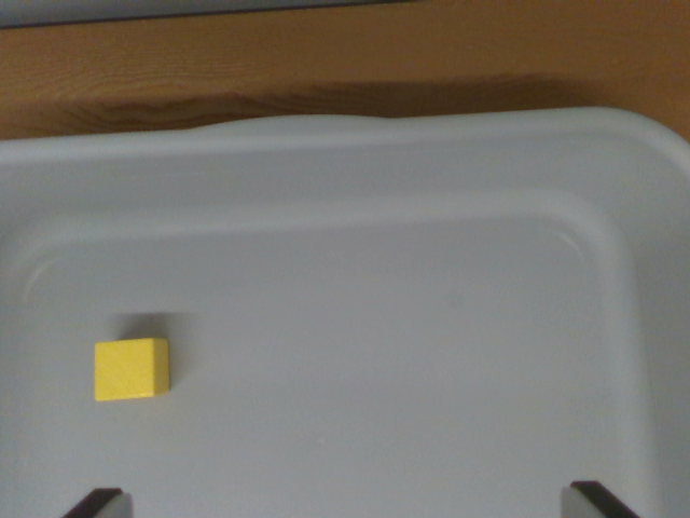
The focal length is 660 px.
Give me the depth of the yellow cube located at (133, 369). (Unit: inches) Maybe 19.5 inches.
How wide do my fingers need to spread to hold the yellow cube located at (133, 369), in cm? roughly 5.5 centimetres
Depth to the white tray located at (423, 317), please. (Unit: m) Around 0.549 metres.
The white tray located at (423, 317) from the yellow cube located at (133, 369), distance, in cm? Roughly 23.2 centimetres in a straight line.
